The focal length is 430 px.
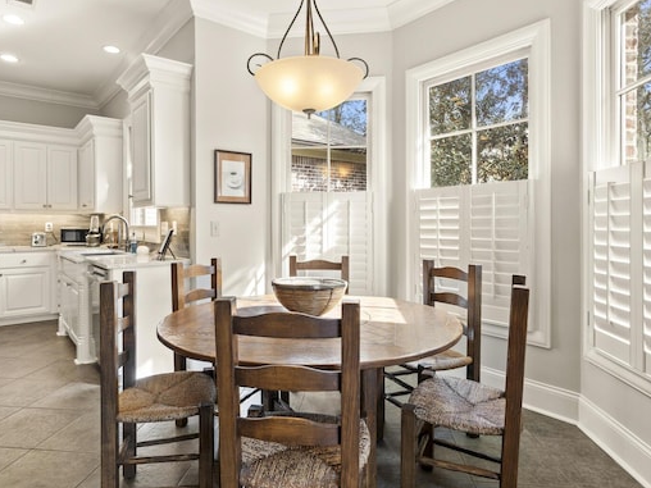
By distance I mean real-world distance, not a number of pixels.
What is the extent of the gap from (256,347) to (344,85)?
4.28 feet

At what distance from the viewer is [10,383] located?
10.4 ft

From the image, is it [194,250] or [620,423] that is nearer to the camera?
[620,423]

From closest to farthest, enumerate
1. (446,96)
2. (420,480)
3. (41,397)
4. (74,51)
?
(420,480) < (41,397) < (446,96) < (74,51)

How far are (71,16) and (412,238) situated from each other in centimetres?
359

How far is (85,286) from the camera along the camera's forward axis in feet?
11.9

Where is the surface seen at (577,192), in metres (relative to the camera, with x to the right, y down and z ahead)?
(1.52, -0.31, 2.67)

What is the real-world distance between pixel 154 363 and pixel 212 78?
7.64 feet

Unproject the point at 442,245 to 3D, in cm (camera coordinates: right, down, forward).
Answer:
(89, 1, 332)

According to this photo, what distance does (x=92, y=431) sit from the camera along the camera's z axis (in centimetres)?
245

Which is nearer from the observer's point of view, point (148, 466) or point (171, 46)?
point (148, 466)

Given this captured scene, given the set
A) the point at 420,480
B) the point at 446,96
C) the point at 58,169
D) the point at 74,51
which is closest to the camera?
the point at 420,480

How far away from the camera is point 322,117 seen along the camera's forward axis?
12.6 feet

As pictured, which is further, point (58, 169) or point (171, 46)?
point (58, 169)

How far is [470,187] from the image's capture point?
312cm

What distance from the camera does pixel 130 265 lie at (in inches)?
125

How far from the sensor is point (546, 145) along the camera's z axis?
2.80 meters

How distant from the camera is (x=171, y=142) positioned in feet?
11.6

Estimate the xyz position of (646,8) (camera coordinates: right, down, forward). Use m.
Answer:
(1.64, -1.21, 2.29)

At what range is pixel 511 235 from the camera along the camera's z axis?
2917 mm

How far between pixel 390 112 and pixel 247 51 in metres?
1.34

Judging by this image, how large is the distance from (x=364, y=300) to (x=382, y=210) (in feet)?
4.55

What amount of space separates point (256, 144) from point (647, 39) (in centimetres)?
274
